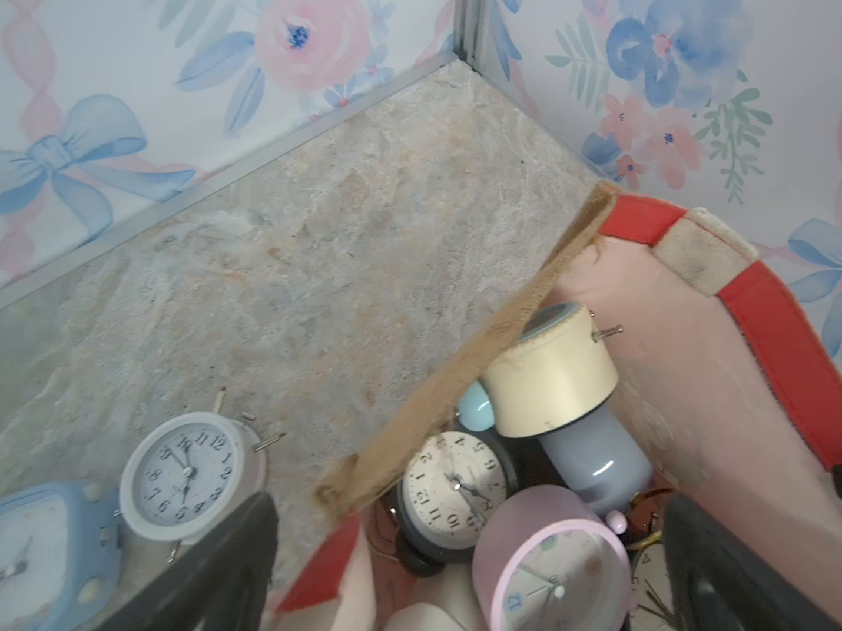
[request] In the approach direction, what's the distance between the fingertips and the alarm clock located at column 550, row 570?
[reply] 6.7 centimetres
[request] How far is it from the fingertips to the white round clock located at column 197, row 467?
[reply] 30.5 centimetres
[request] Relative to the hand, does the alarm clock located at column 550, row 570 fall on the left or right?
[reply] right
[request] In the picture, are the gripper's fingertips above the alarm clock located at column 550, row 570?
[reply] yes
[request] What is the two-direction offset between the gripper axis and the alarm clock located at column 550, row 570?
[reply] 4.0 centimetres right, 14.6 centimetres down
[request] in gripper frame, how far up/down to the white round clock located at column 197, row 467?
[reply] 16.3 centimetres down
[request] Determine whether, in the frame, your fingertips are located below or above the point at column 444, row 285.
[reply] below
